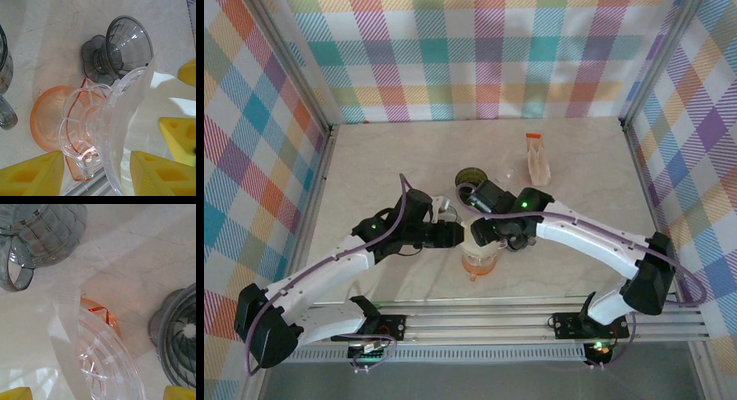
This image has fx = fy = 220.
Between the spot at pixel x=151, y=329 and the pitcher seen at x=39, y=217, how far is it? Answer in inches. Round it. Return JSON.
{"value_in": 6}

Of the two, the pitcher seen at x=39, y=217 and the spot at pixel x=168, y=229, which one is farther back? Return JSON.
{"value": "spot at pixel x=168, y=229"}

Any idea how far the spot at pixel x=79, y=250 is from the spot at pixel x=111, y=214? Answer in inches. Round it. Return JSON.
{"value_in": 2}

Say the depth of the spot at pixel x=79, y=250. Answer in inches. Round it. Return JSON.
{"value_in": 10}

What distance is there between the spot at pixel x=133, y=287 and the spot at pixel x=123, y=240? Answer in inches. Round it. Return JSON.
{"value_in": 2}

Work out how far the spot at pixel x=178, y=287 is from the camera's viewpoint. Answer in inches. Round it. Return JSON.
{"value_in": 10}

